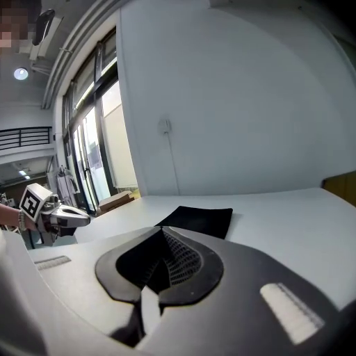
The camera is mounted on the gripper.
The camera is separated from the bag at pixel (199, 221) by 37 centimeters.
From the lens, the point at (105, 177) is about 156 centimeters away.
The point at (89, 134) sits 164 centimeters from the camera.
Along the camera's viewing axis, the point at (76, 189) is 228 centimeters out.
